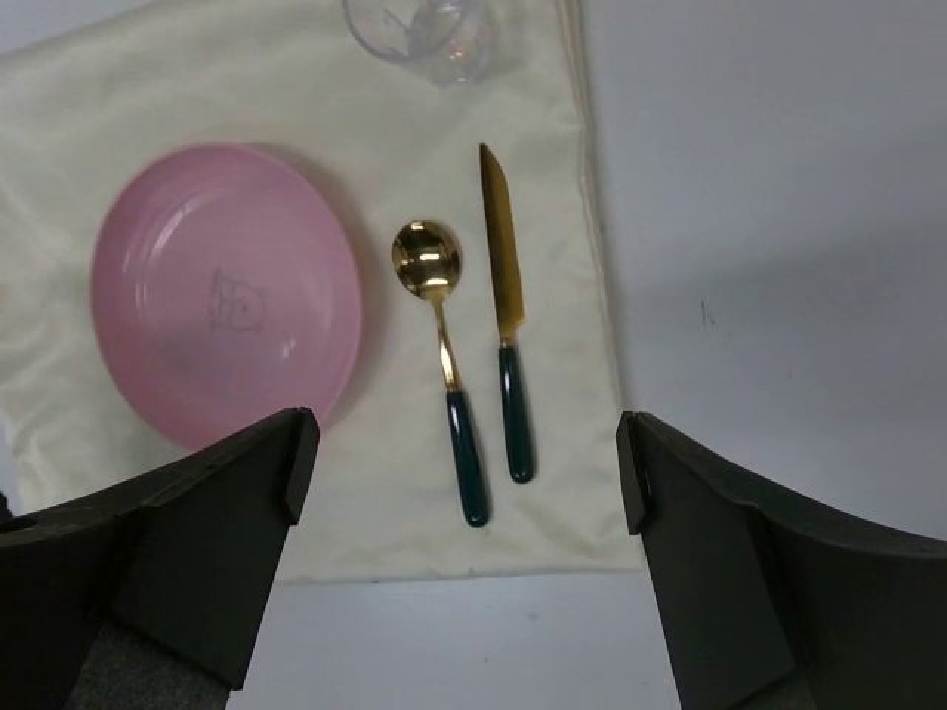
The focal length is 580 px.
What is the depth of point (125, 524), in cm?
7.7
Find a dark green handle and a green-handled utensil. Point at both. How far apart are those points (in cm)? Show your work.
Dark green handle: at (471, 484), depth ≈ 34.8 cm
Green-handled utensil: at (500, 235), depth ≈ 33.3 cm
Offset across the image ≈ 14.7 cm
Depth offset = 34.8 − 33.3 = 1.5 cm
Total distance = √(offset across the image² + depth offset²) = √(14.7² + 1.5²) = 14.8 cm
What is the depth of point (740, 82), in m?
0.297
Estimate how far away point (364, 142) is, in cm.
34.7
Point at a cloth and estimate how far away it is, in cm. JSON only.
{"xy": [274, 74], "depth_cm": 35.6}
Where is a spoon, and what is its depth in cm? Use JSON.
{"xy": [425, 255], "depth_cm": 33.9}
